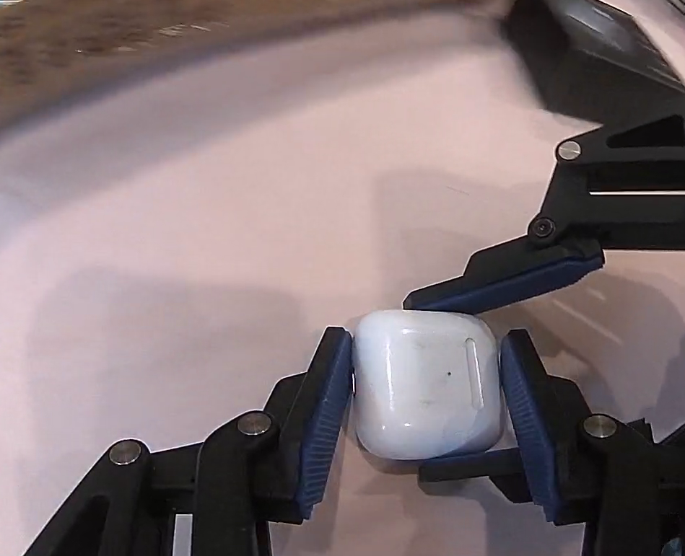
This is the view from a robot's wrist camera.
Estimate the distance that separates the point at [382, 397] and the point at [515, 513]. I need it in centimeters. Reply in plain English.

5.9 centimetres

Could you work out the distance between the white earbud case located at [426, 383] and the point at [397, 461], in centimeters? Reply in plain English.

I'd say 2.8 centimetres.

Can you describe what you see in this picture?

My black gripper fingers are on either side of a small, glossy white case with rounded corners, while another black gripper reaches in from the right over a pale surface.

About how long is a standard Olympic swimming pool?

50 metres

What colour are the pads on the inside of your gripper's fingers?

The pads on my gripper's fingers are dark blue.

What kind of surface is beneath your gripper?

A plain, pale pinkish surface

